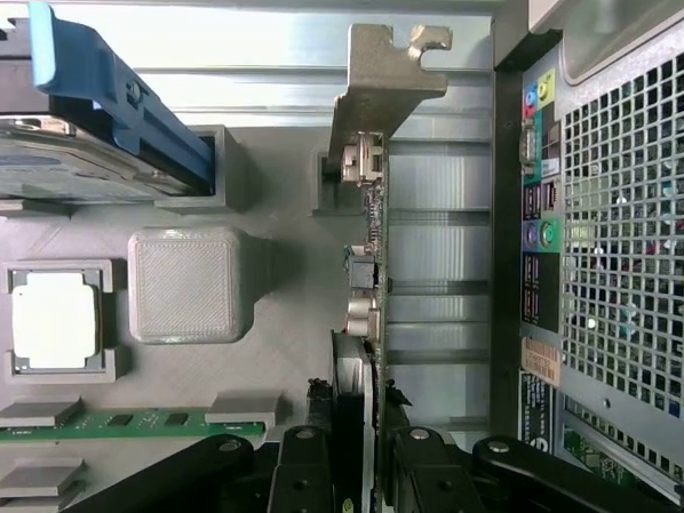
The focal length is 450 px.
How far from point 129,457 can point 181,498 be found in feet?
0.637

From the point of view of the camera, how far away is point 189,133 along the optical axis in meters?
0.179

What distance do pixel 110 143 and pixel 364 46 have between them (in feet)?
0.229

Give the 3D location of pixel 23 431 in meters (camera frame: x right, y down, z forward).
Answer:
(-0.160, 0.088, 0.220)

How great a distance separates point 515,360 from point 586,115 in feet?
0.420

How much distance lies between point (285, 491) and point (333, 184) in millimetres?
168

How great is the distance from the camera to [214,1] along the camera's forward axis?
0.250 metres

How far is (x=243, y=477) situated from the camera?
95 mm

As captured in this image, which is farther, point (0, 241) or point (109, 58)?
point (0, 241)

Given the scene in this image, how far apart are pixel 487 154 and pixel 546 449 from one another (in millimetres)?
166

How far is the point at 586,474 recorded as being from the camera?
0.091 m

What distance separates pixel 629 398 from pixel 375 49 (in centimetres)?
14.6

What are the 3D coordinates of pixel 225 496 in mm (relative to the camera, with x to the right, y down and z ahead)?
(-24, 50, 93)

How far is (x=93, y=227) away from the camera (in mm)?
241

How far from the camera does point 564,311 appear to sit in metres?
0.202

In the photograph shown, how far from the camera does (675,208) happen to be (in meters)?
0.139

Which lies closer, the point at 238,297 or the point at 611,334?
the point at 238,297

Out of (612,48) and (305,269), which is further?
(305,269)

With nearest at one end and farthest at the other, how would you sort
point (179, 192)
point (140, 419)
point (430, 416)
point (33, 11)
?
point (33, 11)
point (179, 192)
point (140, 419)
point (430, 416)

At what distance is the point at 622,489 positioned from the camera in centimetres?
8.5

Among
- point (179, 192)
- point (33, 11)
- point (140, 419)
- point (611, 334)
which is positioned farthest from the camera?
point (140, 419)

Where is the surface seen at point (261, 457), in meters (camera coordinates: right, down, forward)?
(-0.019, 0.046, 0.102)

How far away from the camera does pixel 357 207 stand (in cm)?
24.3
